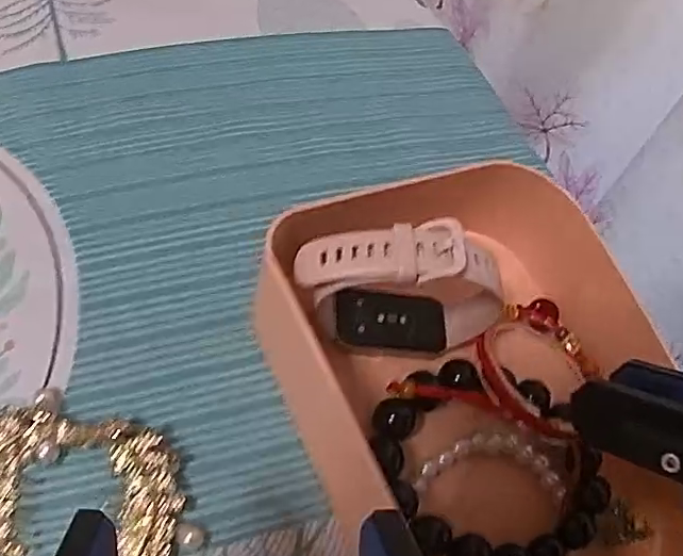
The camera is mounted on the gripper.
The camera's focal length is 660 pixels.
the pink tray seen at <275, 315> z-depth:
209 mm
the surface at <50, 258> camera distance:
231 mm
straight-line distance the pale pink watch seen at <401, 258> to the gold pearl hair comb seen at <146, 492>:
109 mm
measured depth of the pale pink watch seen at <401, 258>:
200 mm
